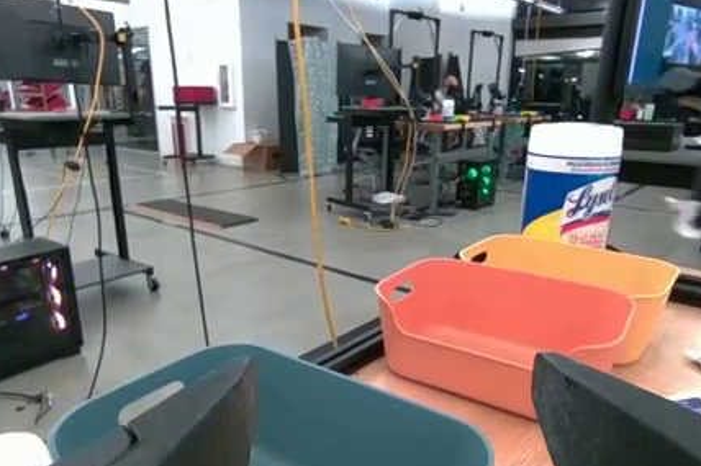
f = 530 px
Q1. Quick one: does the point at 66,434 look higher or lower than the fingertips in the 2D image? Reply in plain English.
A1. The point at 66,434 is lower in the 2D image.

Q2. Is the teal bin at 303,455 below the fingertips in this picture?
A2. Yes.

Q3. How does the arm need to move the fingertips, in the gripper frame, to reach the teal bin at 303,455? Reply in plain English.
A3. The three-part move needed to put the fingertips on the teal bin at 303,455 is 3.6 centimeters left, 17.2 centimeters down and 19.1 centimeters forward.

